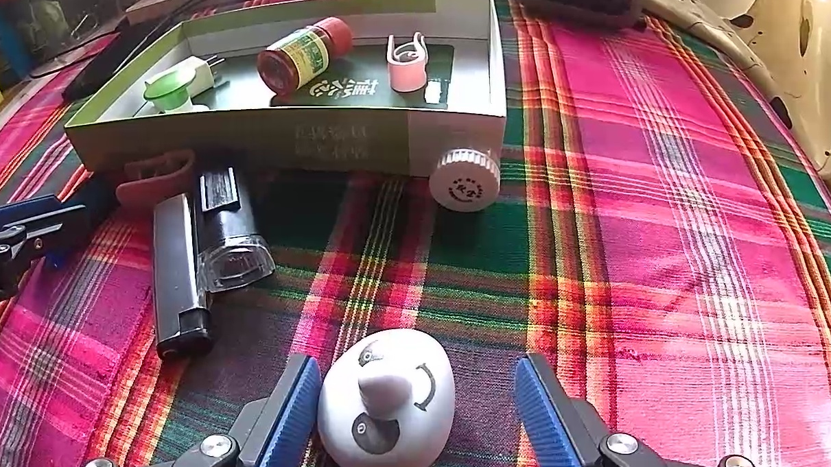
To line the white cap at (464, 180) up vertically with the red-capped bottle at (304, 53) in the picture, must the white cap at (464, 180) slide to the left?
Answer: Yes.
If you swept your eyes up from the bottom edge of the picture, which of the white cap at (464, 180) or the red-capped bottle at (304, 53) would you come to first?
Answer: The white cap.
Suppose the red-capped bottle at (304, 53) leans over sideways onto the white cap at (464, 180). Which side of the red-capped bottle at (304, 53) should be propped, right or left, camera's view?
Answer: Right.
